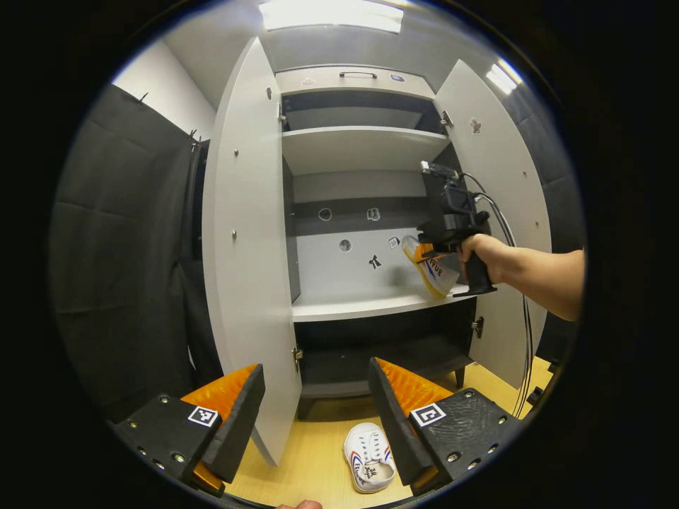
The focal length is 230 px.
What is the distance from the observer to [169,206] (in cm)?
103.3

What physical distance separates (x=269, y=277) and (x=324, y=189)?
483 millimetres

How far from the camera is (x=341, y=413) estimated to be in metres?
0.42

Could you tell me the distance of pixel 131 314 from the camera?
683 mm

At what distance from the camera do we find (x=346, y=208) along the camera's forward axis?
0.69 m

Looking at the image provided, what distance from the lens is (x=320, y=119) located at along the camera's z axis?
0.62m

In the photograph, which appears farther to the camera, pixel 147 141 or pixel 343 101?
pixel 147 141

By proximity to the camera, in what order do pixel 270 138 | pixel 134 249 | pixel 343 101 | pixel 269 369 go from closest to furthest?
1. pixel 269 369
2. pixel 270 138
3. pixel 343 101
4. pixel 134 249

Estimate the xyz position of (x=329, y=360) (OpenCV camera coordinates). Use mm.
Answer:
(-20, 324, 544)

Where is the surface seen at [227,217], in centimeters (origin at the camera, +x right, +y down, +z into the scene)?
(-10.6, -4.1, 19.4)

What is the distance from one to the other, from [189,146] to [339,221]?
145.0cm

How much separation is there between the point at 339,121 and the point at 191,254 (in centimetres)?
106.3

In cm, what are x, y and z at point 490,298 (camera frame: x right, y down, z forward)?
(37.1, 11.7, 44.9)

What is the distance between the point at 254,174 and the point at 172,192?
48.40 inches

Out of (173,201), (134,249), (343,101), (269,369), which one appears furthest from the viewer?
(173,201)

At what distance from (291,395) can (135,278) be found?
1006mm

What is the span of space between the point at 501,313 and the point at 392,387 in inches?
18.40

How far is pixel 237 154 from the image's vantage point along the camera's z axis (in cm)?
21.6

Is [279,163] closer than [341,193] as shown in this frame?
Yes

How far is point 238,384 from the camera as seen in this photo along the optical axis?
100 mm

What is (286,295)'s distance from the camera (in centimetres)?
39.5

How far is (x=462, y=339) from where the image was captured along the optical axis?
1.771 ft
